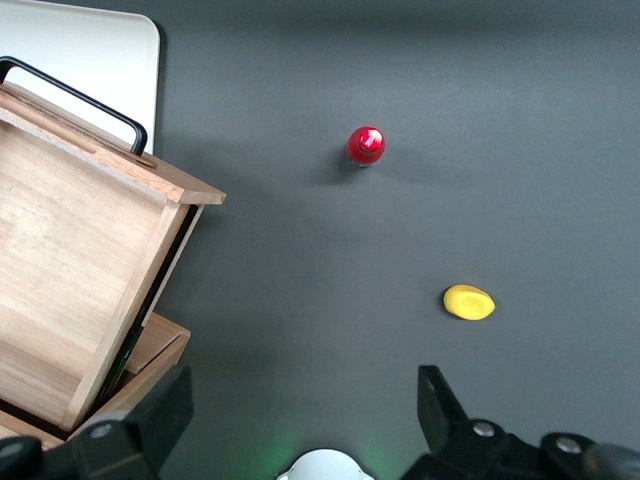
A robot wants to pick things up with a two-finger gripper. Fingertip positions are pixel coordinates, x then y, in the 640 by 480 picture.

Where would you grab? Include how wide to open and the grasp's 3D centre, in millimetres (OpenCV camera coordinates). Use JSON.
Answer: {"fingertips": [[353, 127], [383, 162]], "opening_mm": 59, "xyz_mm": [56, -122, 494]}

